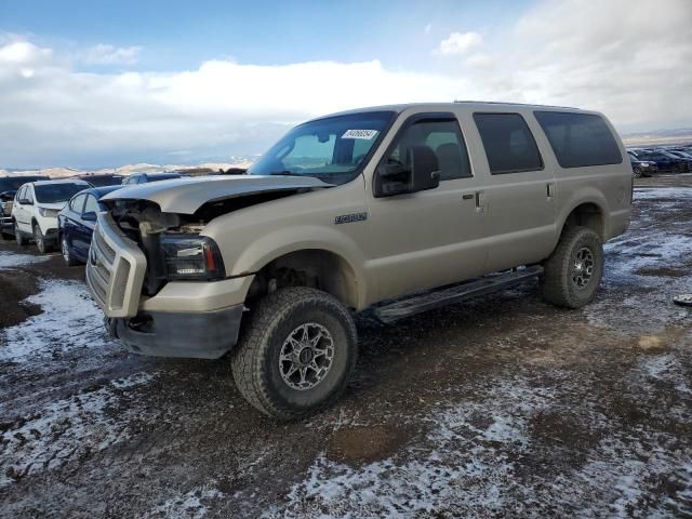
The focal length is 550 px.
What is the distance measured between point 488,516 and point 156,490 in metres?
1.65

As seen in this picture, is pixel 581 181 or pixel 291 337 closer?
pixel 291 337

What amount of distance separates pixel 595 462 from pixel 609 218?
3.81 metres

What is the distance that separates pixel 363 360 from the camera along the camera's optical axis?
4.49 metres

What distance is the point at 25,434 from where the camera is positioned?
3.41 m

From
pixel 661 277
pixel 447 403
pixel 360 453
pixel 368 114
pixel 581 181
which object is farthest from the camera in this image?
pixel 661 277

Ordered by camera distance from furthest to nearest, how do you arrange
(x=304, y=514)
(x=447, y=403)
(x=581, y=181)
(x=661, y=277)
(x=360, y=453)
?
(x=661, y=277) > (x=581, y=181) > (x=447, y=403) > (x=360, y=453) > (x=304, y=514)

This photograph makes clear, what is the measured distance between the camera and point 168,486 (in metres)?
2.83

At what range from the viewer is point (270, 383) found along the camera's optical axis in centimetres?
327

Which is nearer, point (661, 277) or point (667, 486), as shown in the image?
point (667, 486)

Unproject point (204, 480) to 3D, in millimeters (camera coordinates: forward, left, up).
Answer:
(2861, 739, -1158)

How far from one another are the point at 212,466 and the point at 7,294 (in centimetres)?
545

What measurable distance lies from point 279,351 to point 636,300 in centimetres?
441

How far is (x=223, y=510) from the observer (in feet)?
8.55

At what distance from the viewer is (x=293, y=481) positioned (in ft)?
9.25

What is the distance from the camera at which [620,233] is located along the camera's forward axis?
20.6 feet

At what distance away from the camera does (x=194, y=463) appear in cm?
304

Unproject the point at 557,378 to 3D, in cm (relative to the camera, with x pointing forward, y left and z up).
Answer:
(394, -152, -86)

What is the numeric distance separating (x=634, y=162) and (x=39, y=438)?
32.8 metres

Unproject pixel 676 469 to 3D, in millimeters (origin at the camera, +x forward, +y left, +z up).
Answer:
(2764, -1672, -1064)

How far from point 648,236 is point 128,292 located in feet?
32.3

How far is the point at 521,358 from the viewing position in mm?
4375

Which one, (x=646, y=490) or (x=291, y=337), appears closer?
(x=646, y=490)
